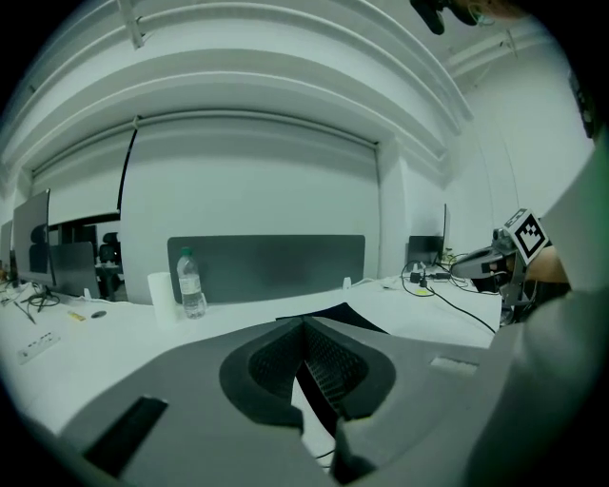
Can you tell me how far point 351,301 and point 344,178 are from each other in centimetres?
78.7

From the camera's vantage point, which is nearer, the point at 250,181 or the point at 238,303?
the point at 238,303

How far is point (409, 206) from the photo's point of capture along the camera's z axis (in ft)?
2.903

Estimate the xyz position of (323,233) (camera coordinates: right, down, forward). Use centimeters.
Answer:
(11.3, -6.9, 87.6)

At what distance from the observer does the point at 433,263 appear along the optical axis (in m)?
0.995

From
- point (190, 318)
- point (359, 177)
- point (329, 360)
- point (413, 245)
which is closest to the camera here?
point (329, 360)

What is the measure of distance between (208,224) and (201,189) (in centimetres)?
18.5

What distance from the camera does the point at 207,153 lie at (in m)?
0.613

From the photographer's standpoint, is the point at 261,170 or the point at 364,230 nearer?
the point at 261,170

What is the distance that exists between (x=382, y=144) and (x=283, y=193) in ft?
3.119

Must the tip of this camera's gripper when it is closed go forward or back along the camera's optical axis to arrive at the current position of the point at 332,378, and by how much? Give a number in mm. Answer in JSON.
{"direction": "back", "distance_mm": 42}

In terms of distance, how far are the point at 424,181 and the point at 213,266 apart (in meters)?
1.680

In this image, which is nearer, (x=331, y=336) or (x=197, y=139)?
(x=331, y=336)

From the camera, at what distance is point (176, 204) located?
0.579m

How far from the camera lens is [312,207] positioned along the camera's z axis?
0.842 metres

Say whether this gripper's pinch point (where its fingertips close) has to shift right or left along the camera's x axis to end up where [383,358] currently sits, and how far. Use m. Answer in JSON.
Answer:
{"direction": "right", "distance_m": 0.027}

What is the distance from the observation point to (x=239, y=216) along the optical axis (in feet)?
2.293

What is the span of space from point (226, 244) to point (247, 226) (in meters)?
0.284

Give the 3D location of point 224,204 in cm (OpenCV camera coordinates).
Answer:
(-41.2, -20.9, 66.8)

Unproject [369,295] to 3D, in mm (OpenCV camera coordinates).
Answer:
(277, 216, 565)

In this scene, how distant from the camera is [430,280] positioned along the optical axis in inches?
26.36

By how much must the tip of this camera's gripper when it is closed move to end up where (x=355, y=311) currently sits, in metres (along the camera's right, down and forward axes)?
(0.156, 0.163, 0.319)

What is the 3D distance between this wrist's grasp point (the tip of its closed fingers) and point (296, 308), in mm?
402

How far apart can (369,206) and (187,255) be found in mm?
1102

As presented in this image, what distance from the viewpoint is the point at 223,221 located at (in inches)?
26.45

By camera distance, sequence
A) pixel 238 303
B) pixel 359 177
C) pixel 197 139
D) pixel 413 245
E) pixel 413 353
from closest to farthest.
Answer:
pixel 413 353
pixel 238 303
pixel 197 139
pixel 413 245
pixel 359 177

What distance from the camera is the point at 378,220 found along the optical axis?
3.438 feet
